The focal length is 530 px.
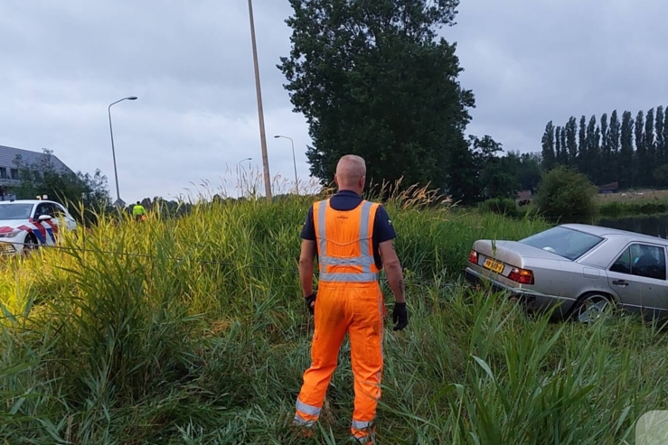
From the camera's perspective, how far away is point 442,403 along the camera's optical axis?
3.39 meters

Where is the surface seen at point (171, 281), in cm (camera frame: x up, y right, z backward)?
(-53, -143, -479)

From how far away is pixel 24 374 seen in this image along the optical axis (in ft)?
10.5

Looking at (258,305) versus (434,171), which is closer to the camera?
(258,305)

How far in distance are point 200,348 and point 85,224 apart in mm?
2888

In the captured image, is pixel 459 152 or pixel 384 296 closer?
pixel 384 296

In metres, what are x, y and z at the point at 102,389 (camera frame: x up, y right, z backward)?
(-0.99, -1.35, -3.18)

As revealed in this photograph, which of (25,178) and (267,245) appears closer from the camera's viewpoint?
(267,245)

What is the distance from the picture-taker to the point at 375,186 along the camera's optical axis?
10.6 m

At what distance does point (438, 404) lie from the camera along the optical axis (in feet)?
11.1

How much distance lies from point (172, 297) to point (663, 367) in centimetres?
355

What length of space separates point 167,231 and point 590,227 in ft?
18.5

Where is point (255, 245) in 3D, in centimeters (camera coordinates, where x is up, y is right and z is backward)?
(-27, -88, -606)

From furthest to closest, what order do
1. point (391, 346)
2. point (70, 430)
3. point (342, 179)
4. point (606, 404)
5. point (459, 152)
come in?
point (459, 152) → point (391, 346) → point (342, 179) → point (70, 430) → point (606, 404)

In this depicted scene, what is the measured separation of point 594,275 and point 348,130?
23.8 metres

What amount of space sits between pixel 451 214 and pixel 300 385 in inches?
293

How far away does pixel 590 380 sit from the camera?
205 cm

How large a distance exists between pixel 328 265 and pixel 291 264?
7.93 ft

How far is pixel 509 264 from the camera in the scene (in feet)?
20.7

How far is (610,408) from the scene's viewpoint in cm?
202

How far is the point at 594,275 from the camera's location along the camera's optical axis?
20.5 ft

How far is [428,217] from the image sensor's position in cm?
821

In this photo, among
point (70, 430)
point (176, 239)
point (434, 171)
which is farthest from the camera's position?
point (434, 171)
